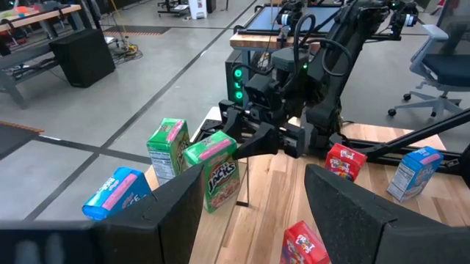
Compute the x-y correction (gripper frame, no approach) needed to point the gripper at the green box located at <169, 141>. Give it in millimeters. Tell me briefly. Move 116 mm left and 82 mm down.
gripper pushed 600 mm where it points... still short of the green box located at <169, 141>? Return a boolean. false
